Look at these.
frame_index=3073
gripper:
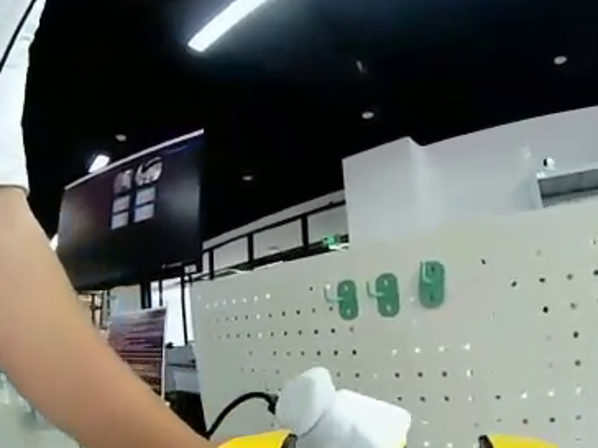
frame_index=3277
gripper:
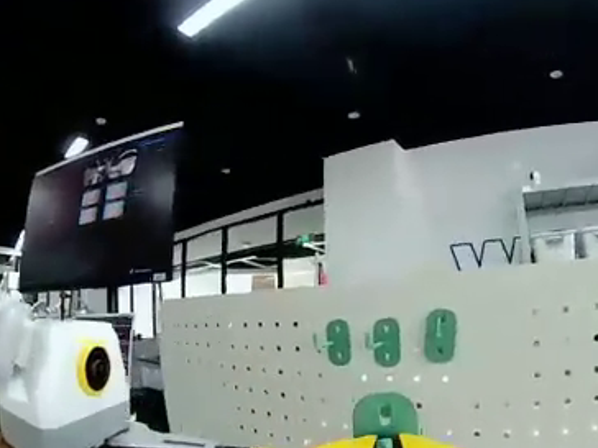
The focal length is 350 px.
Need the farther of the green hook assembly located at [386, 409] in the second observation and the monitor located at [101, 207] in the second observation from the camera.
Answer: The monitor
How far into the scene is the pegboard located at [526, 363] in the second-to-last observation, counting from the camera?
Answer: 0.8 ft
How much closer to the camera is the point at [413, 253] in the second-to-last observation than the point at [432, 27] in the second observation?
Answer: 5.1 ft
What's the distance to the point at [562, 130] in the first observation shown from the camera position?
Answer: 7.2 ft
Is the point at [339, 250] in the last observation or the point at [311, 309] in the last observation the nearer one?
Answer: The point at [311, 309] in the last observation
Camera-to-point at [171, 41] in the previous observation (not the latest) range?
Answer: 6.7 ft
